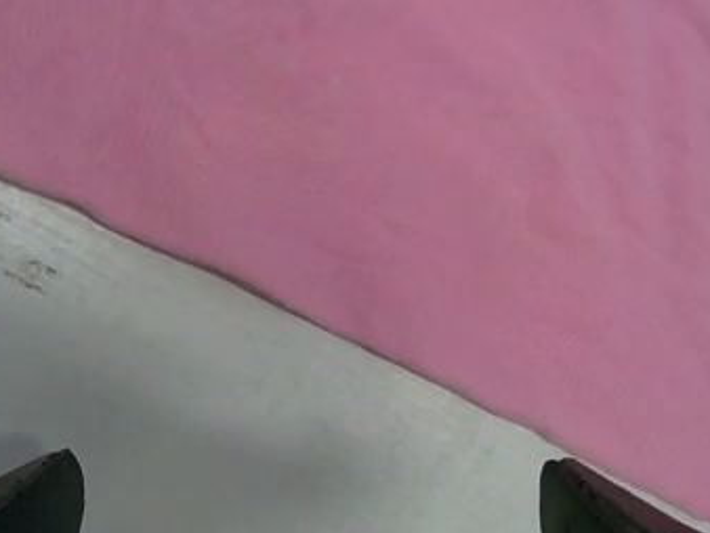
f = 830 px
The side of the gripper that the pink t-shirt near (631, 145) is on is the right.
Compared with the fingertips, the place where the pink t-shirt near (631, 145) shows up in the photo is higher.
